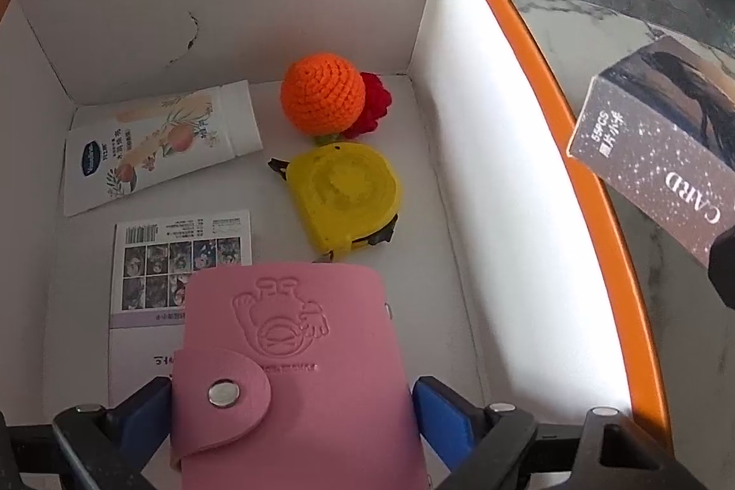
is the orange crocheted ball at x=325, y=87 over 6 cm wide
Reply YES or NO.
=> NO.
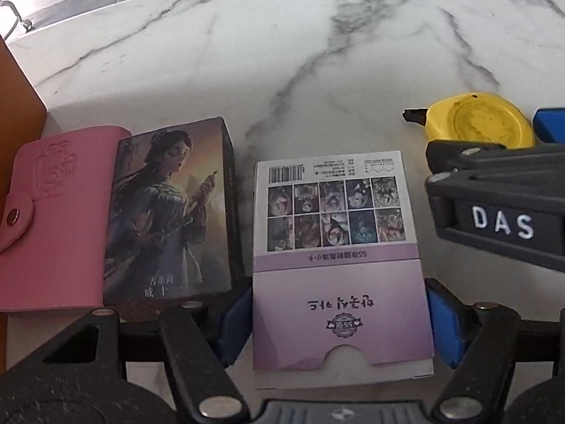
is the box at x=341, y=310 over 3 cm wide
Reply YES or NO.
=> YES.
